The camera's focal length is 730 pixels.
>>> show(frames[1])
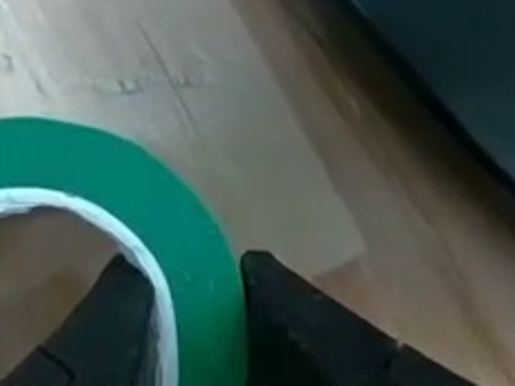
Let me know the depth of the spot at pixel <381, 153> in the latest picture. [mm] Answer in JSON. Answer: {"value_mm": 126}
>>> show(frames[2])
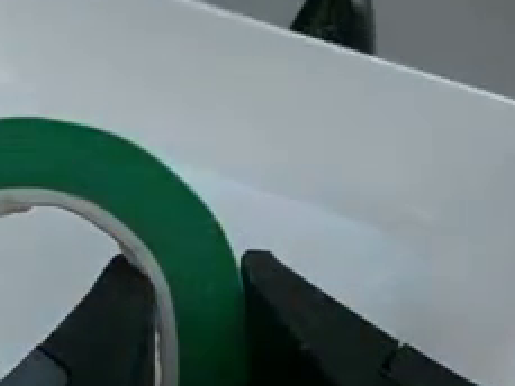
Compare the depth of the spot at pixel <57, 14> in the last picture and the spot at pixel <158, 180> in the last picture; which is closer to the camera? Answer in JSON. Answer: {"value": "spot at pixel <158, 180> in the last picture"}
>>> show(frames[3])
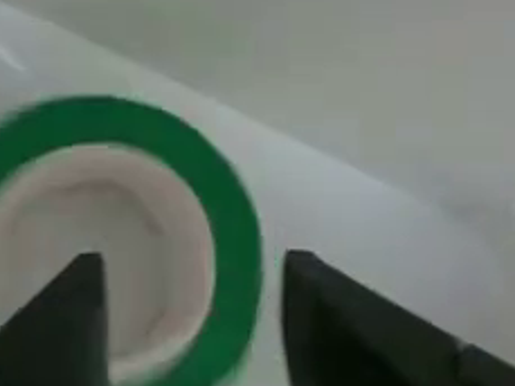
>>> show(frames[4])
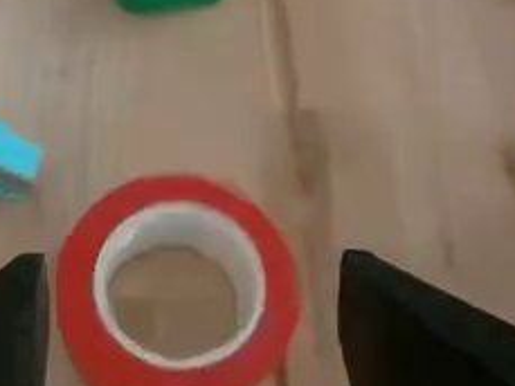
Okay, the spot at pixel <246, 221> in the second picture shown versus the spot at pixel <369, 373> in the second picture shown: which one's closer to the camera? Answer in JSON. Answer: {"value": "spot at pixel <369, 373> in the second picture shown"}
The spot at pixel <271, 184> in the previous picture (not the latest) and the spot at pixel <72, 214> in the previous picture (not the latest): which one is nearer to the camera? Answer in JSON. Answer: {"value": "spot at pixel <72, 214> in the previous picture (not the latest)"}
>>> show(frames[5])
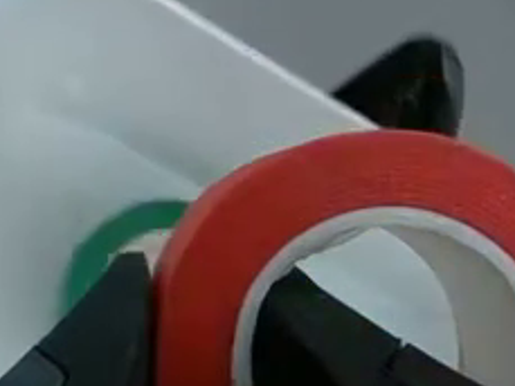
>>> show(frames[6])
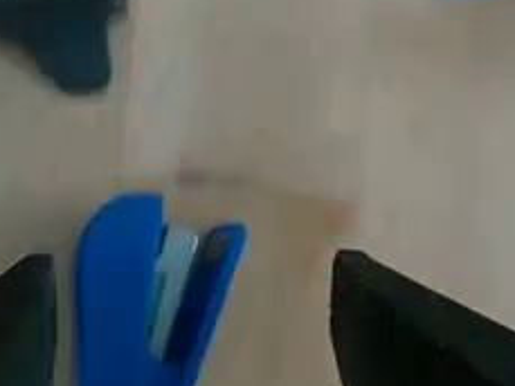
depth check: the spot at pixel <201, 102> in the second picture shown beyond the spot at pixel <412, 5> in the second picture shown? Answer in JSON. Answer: {"value": false}
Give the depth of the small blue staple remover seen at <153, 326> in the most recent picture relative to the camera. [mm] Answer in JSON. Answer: {"value_mm": 112}
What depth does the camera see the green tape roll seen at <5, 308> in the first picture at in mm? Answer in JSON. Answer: {"value_mm": 121}
